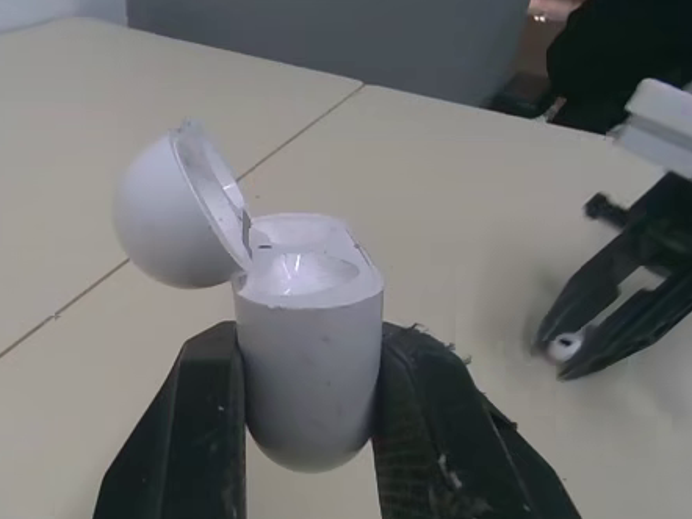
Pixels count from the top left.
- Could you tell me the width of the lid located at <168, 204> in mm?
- About 19 mm.
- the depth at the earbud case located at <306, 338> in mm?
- About 75 mm.
